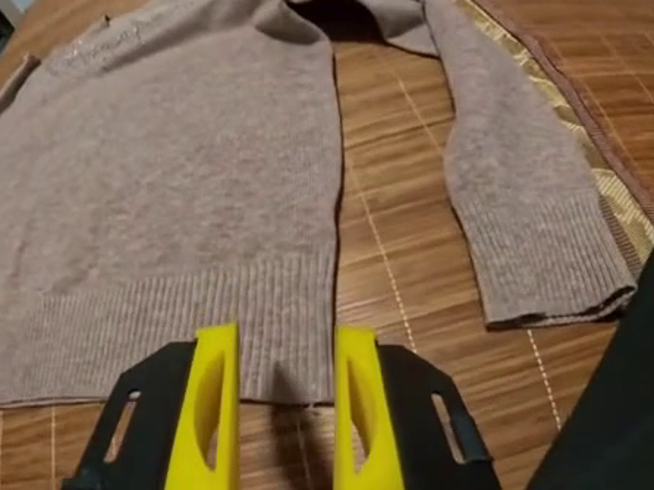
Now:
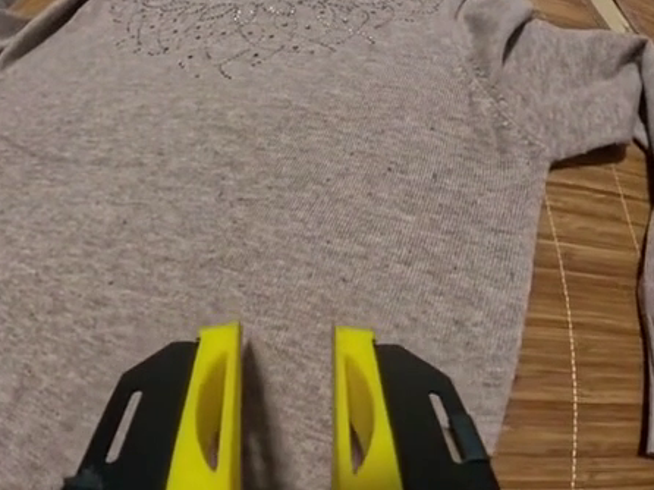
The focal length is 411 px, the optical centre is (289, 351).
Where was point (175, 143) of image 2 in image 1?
[64, 241]
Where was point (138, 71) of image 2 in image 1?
[34, 194]
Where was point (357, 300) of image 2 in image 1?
[198, 307]
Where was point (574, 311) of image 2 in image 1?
[387, 244]
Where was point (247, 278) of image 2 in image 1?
[123, 321]
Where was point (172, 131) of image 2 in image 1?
[61, 233]
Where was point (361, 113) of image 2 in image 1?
[186, 164]
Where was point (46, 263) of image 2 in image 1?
out of view
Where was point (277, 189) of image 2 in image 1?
[134, 248]
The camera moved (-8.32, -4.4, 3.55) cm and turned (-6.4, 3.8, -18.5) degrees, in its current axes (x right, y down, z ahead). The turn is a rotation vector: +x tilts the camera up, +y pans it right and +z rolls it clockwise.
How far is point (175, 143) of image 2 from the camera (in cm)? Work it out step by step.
Same point in image 1: (64, 241)
Lens distortion: too large to triangulate
Estimated depth: about 22.9 cm
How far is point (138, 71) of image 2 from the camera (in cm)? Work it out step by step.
Same point in image 1: (34, 194)
Lens distortion: too large to triangulate
Estimated depth: about 25.9 cm
